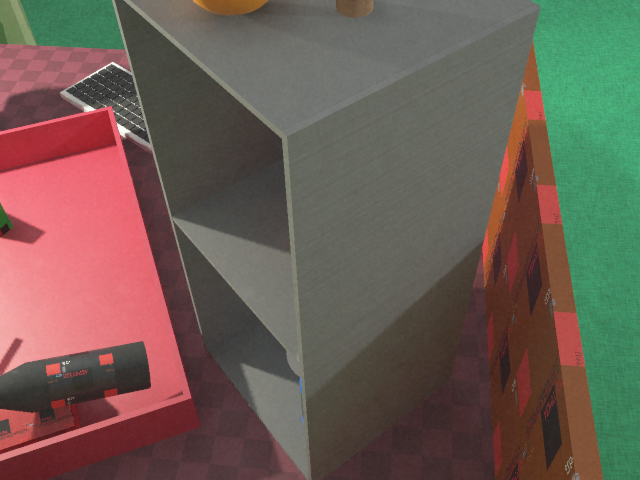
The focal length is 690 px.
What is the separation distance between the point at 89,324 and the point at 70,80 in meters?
0.612

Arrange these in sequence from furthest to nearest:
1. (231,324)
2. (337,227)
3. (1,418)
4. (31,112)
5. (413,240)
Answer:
(31,112), (231,324), (1,418), (413,240), (337,227)

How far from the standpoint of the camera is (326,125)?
43.6 cm

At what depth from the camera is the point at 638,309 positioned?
196.7 cm

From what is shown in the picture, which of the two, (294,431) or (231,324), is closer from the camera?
(294,431)

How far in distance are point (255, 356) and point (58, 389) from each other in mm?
256

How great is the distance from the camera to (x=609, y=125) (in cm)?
250.1

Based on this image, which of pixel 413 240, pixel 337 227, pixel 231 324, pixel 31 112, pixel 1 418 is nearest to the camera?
pixel 337 227

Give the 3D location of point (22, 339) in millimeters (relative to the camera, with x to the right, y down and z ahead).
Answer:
(-417, 139, 969)

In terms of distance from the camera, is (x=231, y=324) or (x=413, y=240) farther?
(x=231, y=324)

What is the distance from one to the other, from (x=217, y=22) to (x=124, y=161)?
64.4 centimetres

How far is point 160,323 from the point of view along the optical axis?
98.2 centimetres

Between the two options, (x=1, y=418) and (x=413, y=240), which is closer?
(x=413, y=240)

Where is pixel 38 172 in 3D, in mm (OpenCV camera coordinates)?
(-487, -117, 1196)

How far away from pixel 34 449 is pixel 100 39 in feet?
8.153

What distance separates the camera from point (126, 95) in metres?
1.312

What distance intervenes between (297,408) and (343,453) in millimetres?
93

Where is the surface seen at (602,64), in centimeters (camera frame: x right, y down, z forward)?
(112.3, -69.7, 274.8)

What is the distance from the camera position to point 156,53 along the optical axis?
0.611m

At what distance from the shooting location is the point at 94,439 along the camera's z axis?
2.668ft

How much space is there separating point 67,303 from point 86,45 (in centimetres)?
219.2

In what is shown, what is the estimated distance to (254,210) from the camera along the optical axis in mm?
750

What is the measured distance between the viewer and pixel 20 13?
7.807 ft
